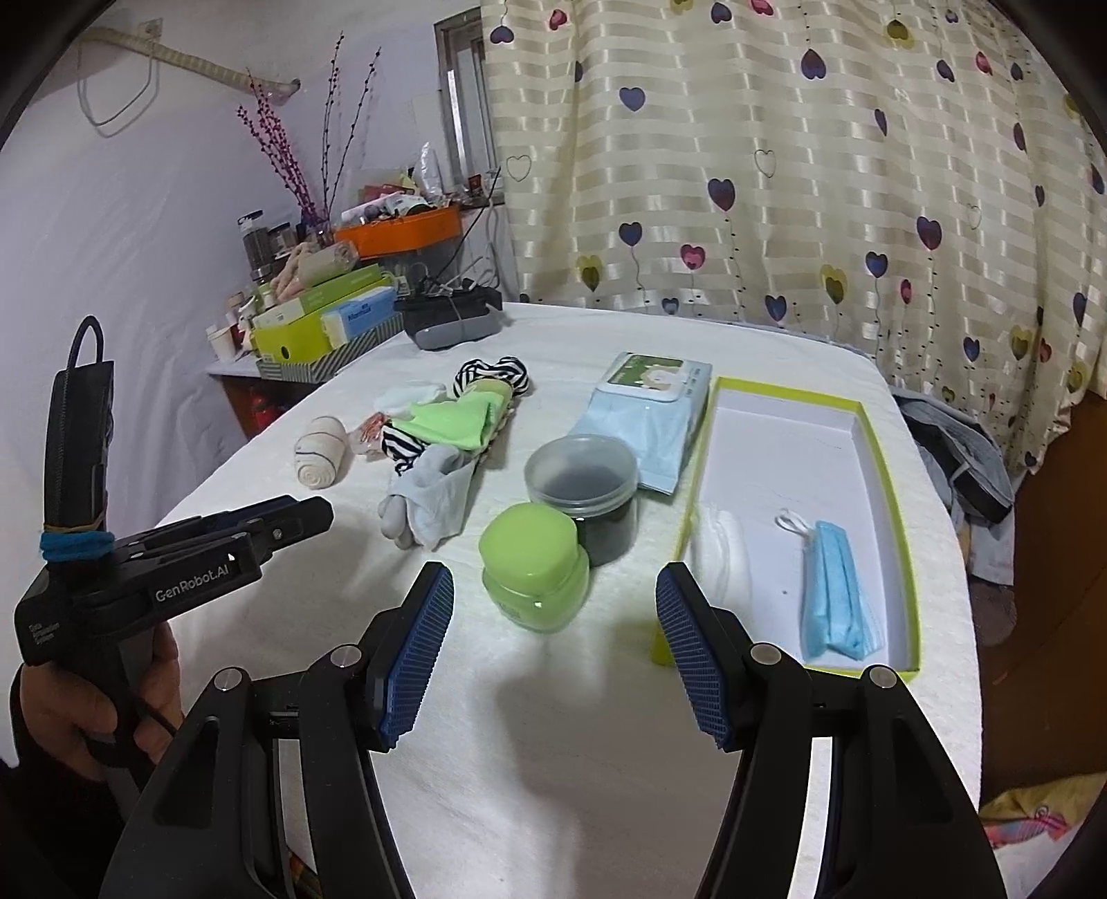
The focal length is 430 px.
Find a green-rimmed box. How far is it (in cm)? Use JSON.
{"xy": [774, 447], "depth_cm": 33.8}
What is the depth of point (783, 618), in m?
0.213
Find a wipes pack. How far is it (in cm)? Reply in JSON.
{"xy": [647, 401], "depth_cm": 29.8}
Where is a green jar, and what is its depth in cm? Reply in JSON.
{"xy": [536, 563], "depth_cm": 20.5}
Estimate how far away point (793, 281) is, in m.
0.624
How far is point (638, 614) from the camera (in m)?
0.236
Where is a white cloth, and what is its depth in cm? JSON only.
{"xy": [320, 451], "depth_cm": 35.0}
